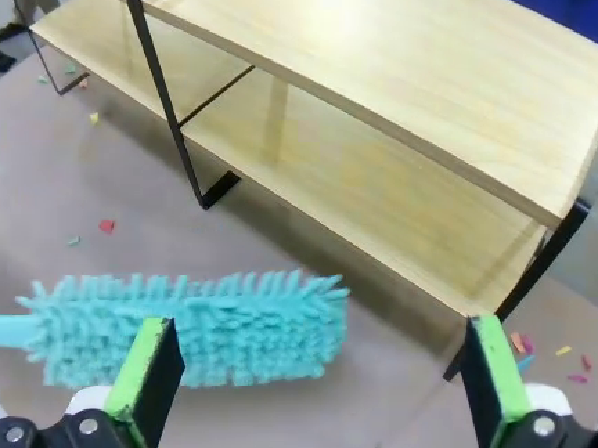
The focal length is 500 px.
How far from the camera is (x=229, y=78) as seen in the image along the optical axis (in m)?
0.61

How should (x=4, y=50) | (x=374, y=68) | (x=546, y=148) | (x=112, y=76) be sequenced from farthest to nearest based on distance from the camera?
(x=4, y=50) > (x=112, y=76) > (x=374, y=68) > (x=546, y=148)

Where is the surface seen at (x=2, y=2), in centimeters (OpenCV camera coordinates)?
(-188.8, -138.0, 255.9)

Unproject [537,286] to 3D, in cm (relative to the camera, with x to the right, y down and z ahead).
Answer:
(31.2, 8.6, 60.4)

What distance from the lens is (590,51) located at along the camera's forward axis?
1.124 ft

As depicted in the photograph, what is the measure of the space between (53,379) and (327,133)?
0.38 m

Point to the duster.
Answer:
(188, 332)

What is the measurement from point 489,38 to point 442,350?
36.9cm

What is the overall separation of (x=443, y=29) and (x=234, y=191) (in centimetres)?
42.0

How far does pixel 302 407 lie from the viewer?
0.55 metres

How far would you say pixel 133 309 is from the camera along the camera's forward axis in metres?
0.41

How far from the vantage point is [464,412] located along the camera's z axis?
528 millimetres

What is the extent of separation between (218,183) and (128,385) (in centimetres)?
61.2

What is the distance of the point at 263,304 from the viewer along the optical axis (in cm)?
43.2

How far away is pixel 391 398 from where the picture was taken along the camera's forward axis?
1.785 ft

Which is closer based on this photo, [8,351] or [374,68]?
[374,68]

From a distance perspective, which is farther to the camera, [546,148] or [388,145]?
[388,145]

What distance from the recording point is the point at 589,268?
1590 millimetres

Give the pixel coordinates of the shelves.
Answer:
(409, 36)
